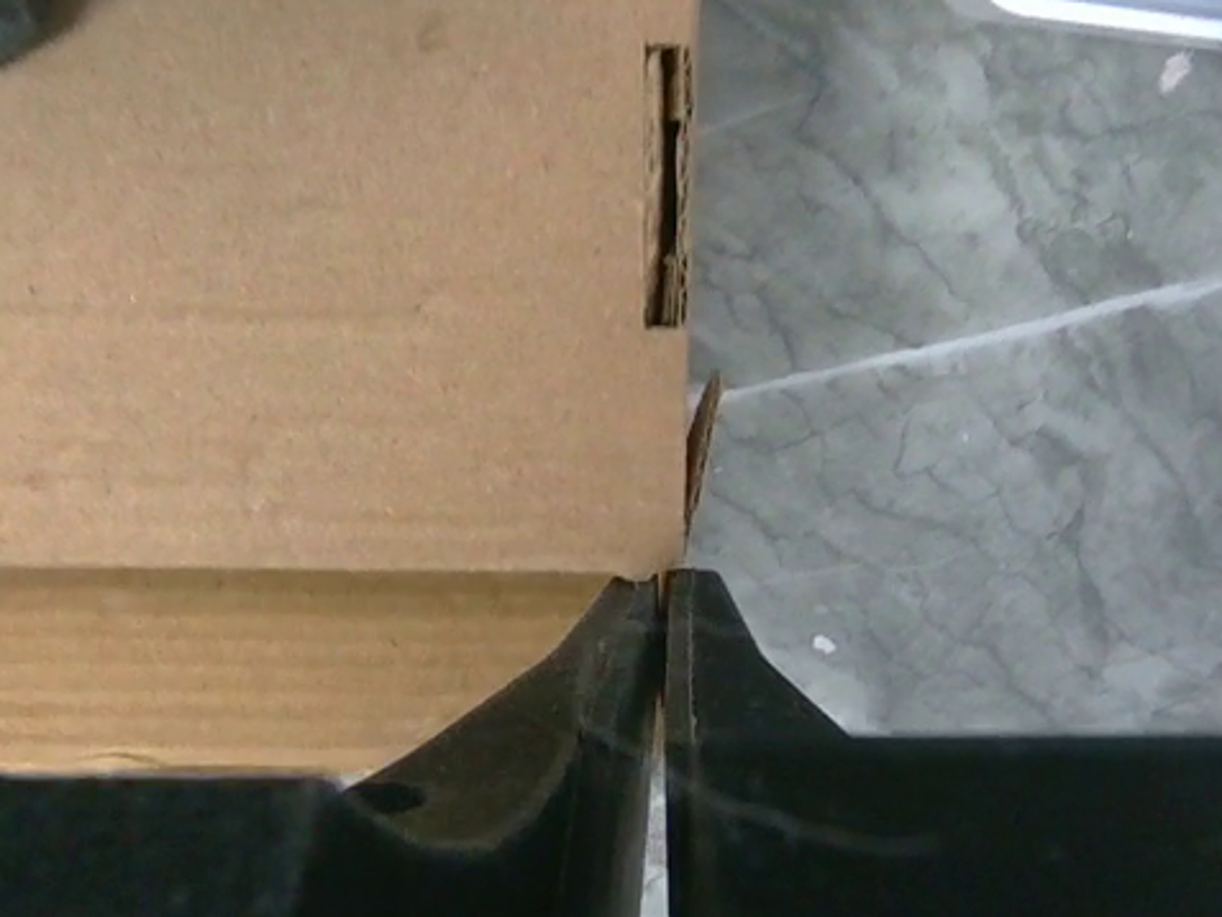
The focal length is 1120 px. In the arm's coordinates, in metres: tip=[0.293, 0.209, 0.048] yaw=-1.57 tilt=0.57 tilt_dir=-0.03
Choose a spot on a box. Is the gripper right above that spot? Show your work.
Box: pixel (144, 344)
Spot straight below the gripper: (673, 496)
Error right in the image ≈ -0.057 m
Error up in the image ≈ 0.037 m
Image right, in the arm's axes = (cos(yaw), sin(yaw)) = (cos(-1.57), sin(-1.57)) = (0.001, -1.000)
Image up, in the arm's axes = (-sin(yaw), cos(yaw)) = (1.000, 0.001)
Move = error right * image right + error up * image up = -0.057 * (0.001, -1.000) + 0.037 * (1.000, 0.001) = (0.037, 0.057) m
Goal = tip + move = (0.293, 0.209) + (0.037, 0.057) = (0.330, 0.266) m
Length of the move = sqrt(0.037^2 + 0.057^2) = 0.068 m
Lined up (within 0.02 m)? 0.068 >= 0.02, so no
